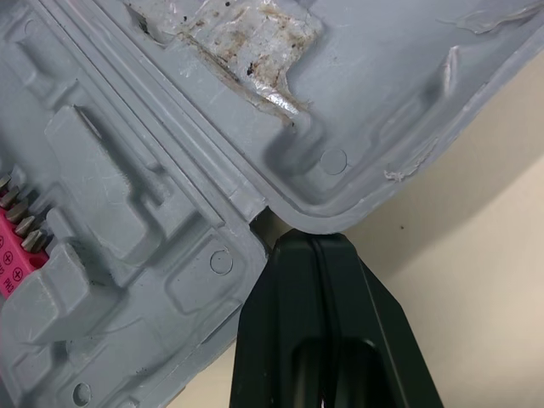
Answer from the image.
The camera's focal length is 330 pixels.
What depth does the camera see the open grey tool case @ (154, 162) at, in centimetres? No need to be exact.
11 centimetres
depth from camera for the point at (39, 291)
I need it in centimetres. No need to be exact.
11 centimetres
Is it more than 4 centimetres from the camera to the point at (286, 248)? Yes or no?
Yes
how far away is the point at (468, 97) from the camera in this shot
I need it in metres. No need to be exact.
0.08 metres
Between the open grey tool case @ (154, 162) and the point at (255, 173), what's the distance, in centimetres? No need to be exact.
3 centimetres
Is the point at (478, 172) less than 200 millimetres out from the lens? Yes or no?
Yes
